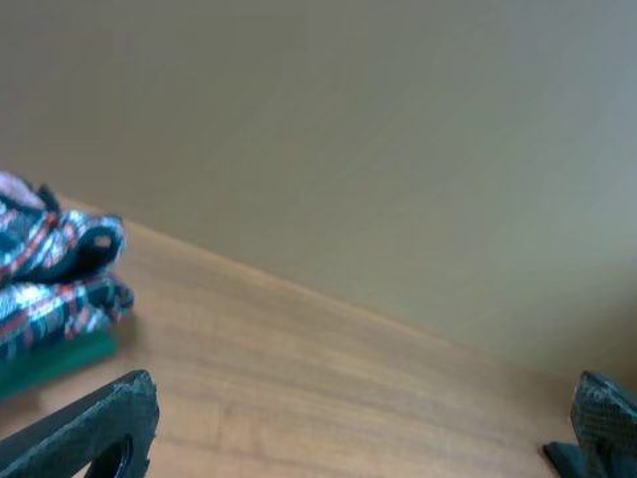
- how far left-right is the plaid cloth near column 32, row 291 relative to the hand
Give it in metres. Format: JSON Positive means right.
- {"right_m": -0.261}
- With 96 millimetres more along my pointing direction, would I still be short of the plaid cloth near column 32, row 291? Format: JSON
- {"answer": true}
